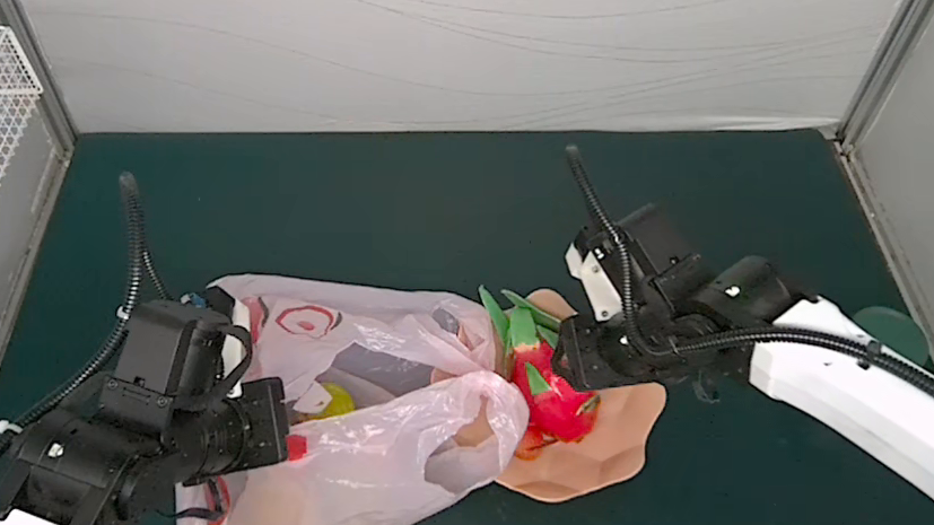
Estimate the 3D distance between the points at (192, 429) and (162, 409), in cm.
5.6
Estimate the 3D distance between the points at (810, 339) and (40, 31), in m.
1.03
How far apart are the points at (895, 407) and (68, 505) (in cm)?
48.7
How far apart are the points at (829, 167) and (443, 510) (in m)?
0.82
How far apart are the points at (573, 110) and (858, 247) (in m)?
0.44
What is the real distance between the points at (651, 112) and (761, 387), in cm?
74.1
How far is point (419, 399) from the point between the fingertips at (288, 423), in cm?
12.5
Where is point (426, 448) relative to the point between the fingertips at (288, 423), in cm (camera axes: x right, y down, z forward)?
12.4, 1.0, -4.1
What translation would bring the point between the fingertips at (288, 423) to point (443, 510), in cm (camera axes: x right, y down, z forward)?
13.9, 8.5, 2.0
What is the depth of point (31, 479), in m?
0.48
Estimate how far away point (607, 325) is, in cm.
73.1
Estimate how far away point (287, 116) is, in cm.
125.5
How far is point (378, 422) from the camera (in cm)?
71.3
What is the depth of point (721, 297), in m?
0.58
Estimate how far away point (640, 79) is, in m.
1.22
